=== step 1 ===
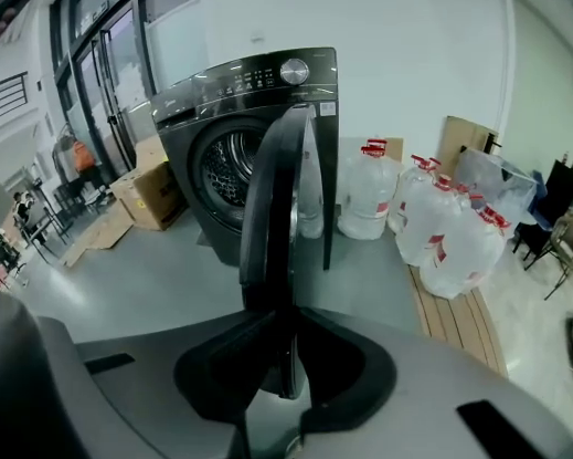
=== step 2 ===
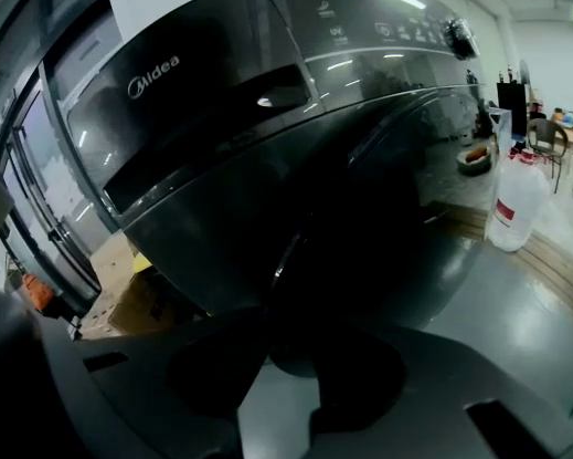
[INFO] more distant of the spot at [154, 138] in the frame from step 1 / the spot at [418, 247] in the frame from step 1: The spot at [154, 138] in the frame from step 1.
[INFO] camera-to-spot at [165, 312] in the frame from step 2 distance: 76.8 centimeters.
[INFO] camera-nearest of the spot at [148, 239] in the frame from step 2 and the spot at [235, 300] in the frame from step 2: The spot at [148, 239] in the frame from step 2.
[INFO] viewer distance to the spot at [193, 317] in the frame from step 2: 96.1 centimeters.
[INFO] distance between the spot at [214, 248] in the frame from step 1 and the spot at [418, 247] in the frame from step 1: 107.2 centimeters.
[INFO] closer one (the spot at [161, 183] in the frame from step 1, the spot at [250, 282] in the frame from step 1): The spot at [250, 282] in the frame from step 1.
